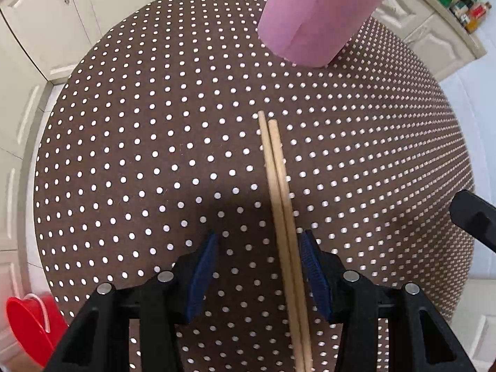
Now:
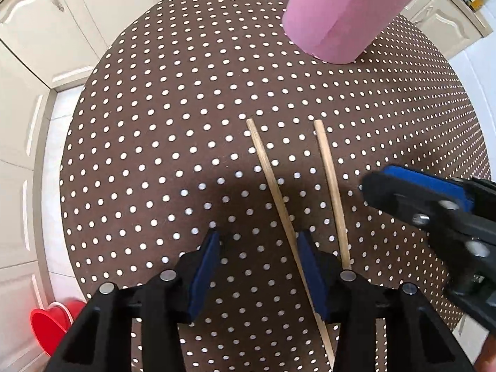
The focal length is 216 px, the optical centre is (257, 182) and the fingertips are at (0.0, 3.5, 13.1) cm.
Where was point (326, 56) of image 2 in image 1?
[296, 59]
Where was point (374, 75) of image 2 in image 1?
[348, 80]
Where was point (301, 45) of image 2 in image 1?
[271, 48]
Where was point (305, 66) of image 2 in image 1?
[273, 67]
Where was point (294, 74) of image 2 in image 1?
[261, 74]
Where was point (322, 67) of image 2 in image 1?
[291, 69]
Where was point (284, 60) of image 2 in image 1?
[253, 60]
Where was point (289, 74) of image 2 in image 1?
[255, 74]
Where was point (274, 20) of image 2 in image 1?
[250, 25]
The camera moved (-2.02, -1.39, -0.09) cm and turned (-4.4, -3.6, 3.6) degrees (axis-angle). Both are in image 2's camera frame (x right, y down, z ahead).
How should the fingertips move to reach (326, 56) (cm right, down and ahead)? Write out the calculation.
In image 1: (296, 59)
Lens distortion: too large to triangulate
Depth by eye ≈ 13.7 cm
Right of the camera ≈ 5.2 cm
Down from the camera ≈ -9.5 cm
Offset = (right, down, depth) − fingertips = (5.2, -9.5, 13.7) − (0.0, 3.5, 13.1) = (5.2, -13.0, 0.6) cm
If I closed now, would that point be between the fingertips? no
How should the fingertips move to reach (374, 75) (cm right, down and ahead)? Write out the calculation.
In image 1: (348, 80)
Lens distortion: too large to triangulate
Depth by eye ≈ 15.7 cm
Right of the camera ≈ 10.6 cm
Down from the camera ≈ -9.7 cm
Offset = (right, down, depth) − fingertips = (10.6, -9.7, 15.7) − (0.0, 3.5, 13.1) = (10.6, -13.2, 2.6) cm
If I closed now, would that point be between the fingertips? no
